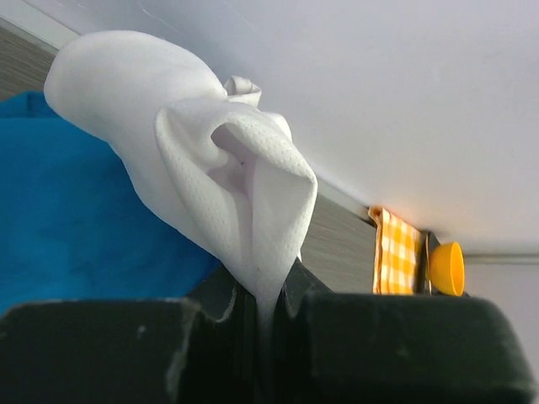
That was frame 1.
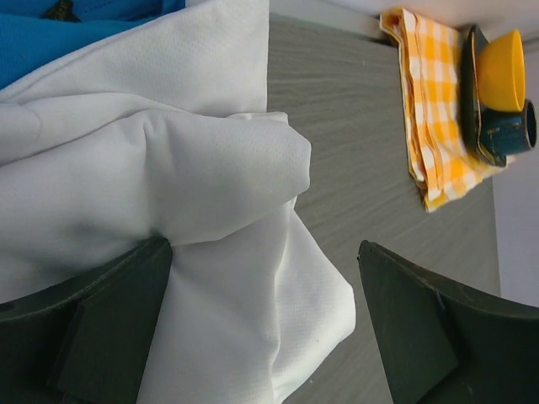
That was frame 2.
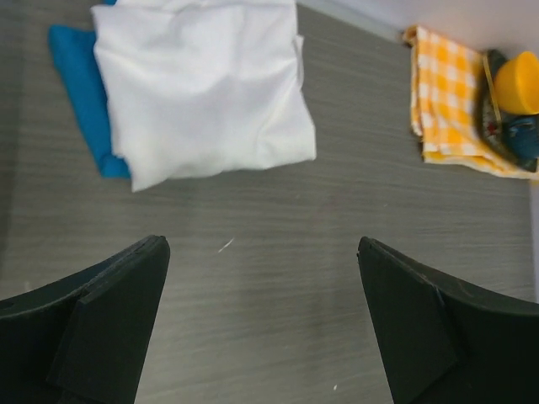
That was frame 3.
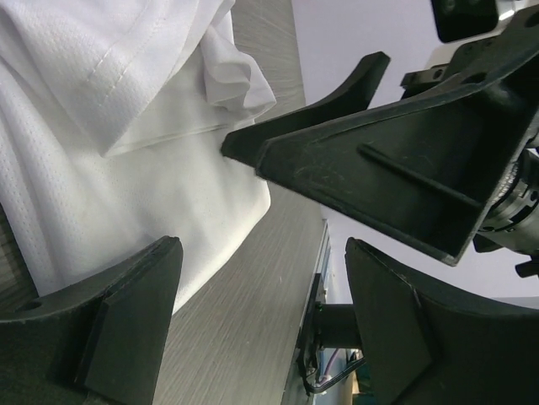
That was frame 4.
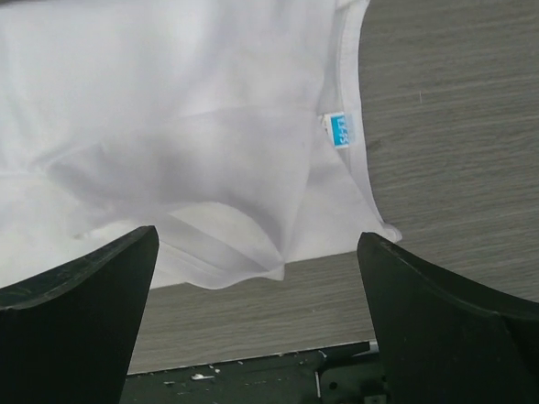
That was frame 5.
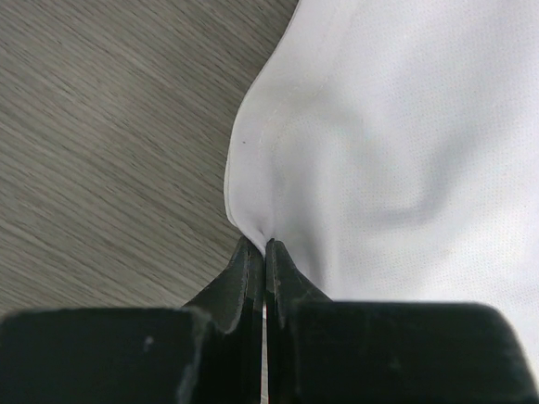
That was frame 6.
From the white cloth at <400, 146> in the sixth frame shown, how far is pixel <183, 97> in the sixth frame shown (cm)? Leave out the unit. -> 8.5
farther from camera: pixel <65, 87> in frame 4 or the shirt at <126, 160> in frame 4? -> shirt at <126, 160> in frame 4
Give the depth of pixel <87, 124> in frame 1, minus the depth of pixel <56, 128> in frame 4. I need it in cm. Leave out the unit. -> 3.8
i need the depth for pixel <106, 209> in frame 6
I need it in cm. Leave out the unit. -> 14.5
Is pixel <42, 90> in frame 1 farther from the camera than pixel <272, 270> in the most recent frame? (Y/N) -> Y
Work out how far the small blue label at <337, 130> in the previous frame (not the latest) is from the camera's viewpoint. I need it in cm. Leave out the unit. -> 25.2
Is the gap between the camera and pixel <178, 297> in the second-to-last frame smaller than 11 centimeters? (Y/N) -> N
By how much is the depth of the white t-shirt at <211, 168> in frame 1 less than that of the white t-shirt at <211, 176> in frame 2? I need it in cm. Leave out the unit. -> 3.0
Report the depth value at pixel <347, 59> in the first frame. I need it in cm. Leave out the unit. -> 24.7
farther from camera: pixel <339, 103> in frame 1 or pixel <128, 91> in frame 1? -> pixel <339, 103> in frame 1
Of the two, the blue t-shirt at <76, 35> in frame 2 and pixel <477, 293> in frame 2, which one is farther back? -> blue t-shirt at <76, 35> in frame 2
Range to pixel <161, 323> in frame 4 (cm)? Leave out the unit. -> 11.9
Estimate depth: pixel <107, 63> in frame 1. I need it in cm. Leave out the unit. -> 13.9
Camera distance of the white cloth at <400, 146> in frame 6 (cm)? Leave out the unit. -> 14.4
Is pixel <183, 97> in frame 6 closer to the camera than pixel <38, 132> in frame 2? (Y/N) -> N
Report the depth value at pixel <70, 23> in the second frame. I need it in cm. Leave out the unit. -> 12.2
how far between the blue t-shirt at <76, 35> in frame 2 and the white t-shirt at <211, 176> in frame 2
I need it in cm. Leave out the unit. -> 7.2
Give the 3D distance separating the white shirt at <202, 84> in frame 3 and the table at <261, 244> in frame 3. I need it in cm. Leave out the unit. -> 18.8
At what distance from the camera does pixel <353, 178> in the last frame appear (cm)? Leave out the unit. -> 14.6
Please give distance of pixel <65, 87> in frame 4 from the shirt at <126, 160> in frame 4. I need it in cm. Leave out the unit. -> 4.0
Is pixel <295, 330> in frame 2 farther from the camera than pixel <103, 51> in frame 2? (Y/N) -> Y
